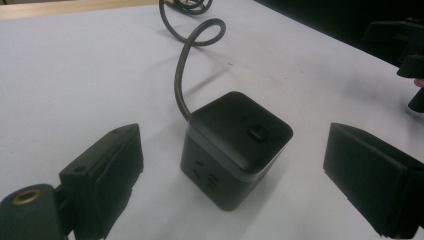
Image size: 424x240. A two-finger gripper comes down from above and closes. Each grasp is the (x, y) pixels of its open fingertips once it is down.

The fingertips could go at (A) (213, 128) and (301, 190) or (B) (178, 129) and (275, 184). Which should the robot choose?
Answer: B

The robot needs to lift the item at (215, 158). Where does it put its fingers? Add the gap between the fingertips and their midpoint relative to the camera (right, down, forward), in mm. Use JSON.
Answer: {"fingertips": [[183, 122], [272, 194]], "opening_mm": 87, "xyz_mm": [9, 26, 163]}

